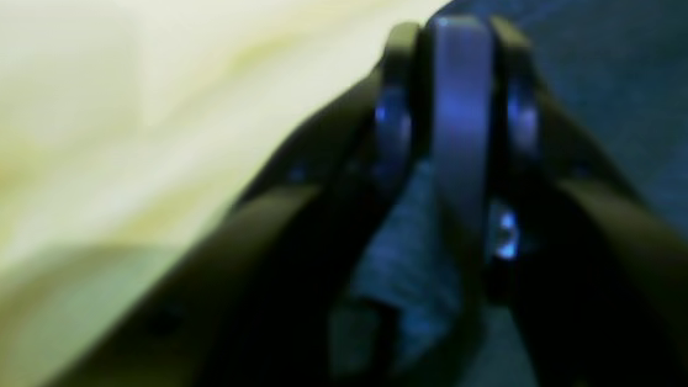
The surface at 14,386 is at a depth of 16 centimetres.
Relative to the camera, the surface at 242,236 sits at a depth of 8 centimetres.
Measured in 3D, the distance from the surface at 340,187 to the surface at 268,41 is 9 centimetres.
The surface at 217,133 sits 17 centimetres from the camera.
